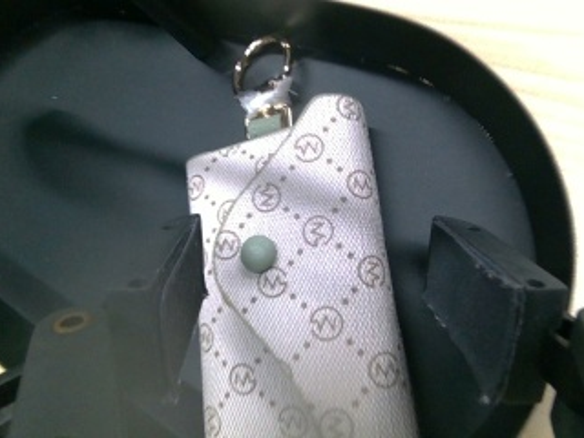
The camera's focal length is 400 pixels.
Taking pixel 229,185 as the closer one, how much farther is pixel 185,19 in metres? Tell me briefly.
That's about 0.044 m.
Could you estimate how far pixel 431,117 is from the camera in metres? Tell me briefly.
It's about 0.127 m away.
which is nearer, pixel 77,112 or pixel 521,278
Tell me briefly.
I'd say pixel 521,278.
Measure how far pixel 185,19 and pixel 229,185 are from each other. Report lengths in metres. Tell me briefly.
My estimate is 0.086 m.
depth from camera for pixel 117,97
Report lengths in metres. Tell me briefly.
The depth is 0.177 m.
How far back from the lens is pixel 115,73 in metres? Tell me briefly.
Somewhere near 0.181 m.
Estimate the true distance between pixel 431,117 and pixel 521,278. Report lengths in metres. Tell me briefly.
Approximately 0.072 m.
